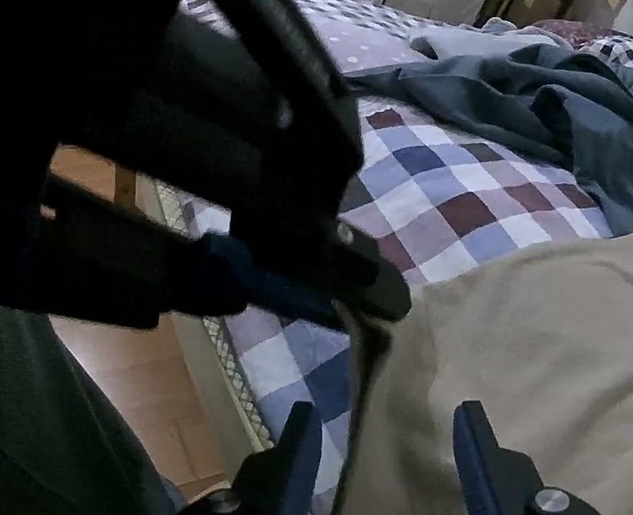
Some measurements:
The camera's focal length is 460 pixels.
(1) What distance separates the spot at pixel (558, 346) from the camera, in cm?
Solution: The camera is 16.5 cm from the spot at pixel (558, 346).
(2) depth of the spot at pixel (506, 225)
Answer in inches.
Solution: The camera is 8.5 in from the spot at pixel (506, 225).
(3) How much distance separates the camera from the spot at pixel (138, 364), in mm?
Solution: It's 671 mm away.
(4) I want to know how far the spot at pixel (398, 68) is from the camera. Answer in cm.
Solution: It's about 30.4 cm away.
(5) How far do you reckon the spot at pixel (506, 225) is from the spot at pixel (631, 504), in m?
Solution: Roughly 0.145 m.
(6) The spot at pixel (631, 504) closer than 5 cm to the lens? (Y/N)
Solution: N.
